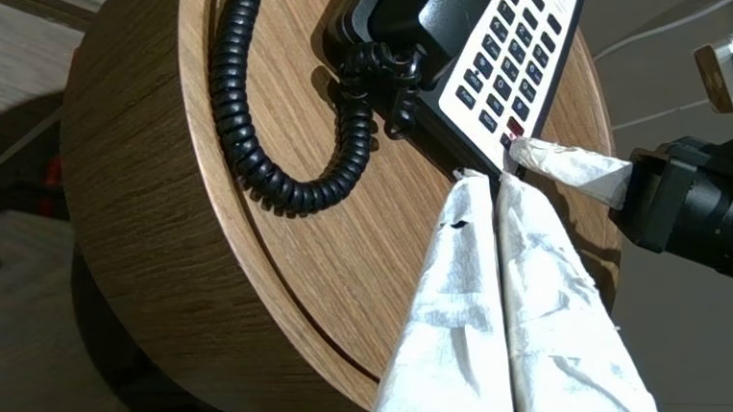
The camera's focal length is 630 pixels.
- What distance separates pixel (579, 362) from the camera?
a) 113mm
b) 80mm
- b) 80mm
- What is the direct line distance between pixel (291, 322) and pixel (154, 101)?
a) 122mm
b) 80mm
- a) 122mm
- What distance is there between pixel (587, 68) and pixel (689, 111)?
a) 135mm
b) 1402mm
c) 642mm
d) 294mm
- c) 642mm
